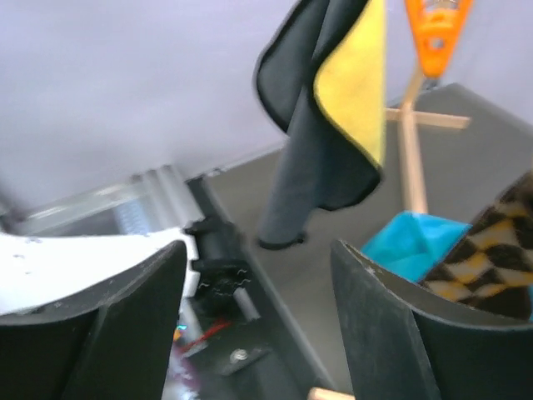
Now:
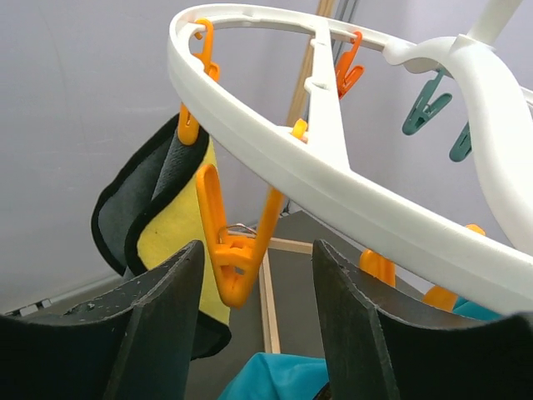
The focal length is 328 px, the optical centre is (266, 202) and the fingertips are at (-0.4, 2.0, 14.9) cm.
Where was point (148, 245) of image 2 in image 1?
[323, 84]
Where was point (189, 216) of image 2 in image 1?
[359, 52]
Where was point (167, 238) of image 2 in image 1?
[340, 77]
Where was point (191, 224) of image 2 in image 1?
[362, 61]
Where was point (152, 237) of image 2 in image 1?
[326, 76]
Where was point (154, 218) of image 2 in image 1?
[326, 58]
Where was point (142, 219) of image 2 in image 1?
[314, 62]
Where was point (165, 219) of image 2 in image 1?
[337, 58]
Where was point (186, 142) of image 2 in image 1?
out of view
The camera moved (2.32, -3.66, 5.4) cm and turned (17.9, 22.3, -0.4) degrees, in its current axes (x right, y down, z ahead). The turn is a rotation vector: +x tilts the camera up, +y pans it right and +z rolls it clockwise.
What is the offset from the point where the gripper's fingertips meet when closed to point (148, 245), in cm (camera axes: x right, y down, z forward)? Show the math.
Same point in image 1: (323, 84)
Lens distortion: small
With the camera's turn undone = (323, 84) rotated by (-17.9, -22.3, 0.4) degrees = (193, 192)
Shift in y = 192 − 245 = -53 px
Pixels from centre = 192 − 202 = -10 px
Depth = (focal length × move down − pixels from centre × move ahead) ÷ shift = (328 × (-3.66) − (-10) × 5.4) ÷ (-53) = (-1200.48 − (-54)) ÷ (-53) = -1146.48 ÷ (-53) = 21.6 cm
Right of the camera = (x − centre x) × depth ÷ focal length = (148 − 266) × 21.6 ÷ 328 = -7.8 cm
Down from the camera = (y − centre y) × depth ÷ focal length = (245 − 202) × 21.6 ÷ 328 = 2.8 cm
Offset = (right, down, depth) − fingertips = (-7.8, 2.8, 21.6) − (-0.4, 2.0, 14.9) = (-7.4, 0.8, 6.7) cm
Between the fingers? no
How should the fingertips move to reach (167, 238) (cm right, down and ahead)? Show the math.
Same point in image 1: (340, 77)
Lens distortion: small
With the camera's turn undone = (340, 77) rotated by (-17.9, -22.3, 0.4) degrees = (209, 187)
Shift in y = 187 − 238 = -51 px
Pixels from centre = 187 − 202 = -15 px
Depth = (focal length × move down − pixels from centre × move ahead) ÷ shift = (328 × (-3.66) − (-15) × 5.4) ÷ (-51) = (-1200.48 − (-81)) ÷ (-51) = -1119.48 ÷ (-51) = 22.0 cm
Right of the camera = (x − centre x) × depth ÷ focal length = (167 − 266) × 22.0 ÷ 328 = -6.6 cm
Down from the camera = (y − centre y) × depth ÷ focal length = (238 − 202) × 22.0 ÷ 328 = 2.4 cm
Offset = (right, down, depth) − fingertips = (-6.6, 2.4, 22.0) − (-0.4, 2.0, 14.9) = (-6.2, 0.4, 7.1) cm
Between the fingers? no
